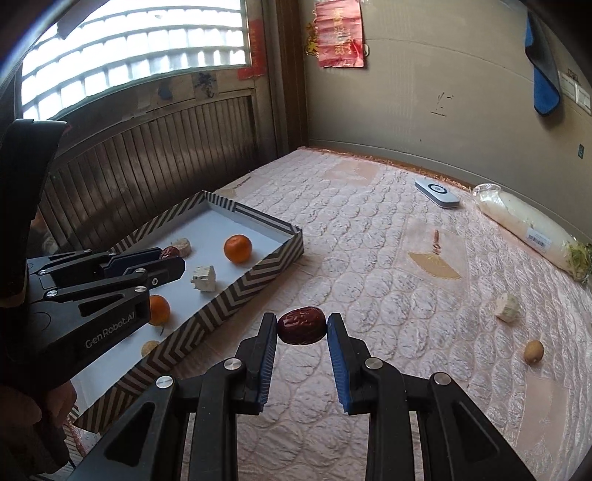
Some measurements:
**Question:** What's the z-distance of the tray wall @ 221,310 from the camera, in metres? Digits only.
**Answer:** 0.200

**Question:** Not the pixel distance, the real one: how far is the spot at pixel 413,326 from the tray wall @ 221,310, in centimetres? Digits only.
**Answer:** 18.3

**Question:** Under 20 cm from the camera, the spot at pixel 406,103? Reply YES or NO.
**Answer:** NO

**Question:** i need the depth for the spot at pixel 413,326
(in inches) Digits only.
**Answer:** 7.7

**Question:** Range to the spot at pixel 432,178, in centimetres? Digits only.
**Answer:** 45.1

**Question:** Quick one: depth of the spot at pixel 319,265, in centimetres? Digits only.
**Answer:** 26.2

